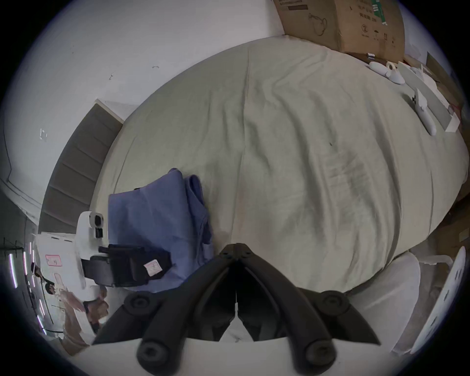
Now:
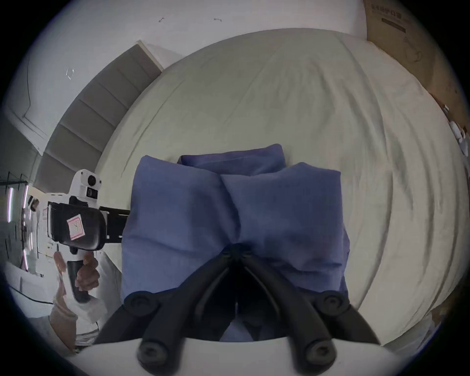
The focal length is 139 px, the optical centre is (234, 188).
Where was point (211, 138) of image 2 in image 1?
[152, 172]
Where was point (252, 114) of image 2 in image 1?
[169, 151]
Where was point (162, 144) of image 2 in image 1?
[129, 183]
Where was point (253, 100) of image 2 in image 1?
[171, 141]
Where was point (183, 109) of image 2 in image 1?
[138, 157]
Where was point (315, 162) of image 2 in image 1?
[194, 166]
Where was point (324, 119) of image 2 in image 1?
[203, 137]
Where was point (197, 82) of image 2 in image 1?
[145, 133]
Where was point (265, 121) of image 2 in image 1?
[174, 153]
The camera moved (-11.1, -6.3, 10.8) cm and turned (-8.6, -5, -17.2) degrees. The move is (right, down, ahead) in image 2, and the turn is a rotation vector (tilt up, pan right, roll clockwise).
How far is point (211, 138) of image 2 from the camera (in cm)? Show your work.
Same point in image 1: (152, 172)
Lens distortion: too large to triangulate
Estimated depth ≈ 18.4 cm
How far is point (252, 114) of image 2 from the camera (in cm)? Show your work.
Same point in image 1: (169, 151)
Lens distortion: too large to triangulate
Estimated depth ≈ 17.5 cm
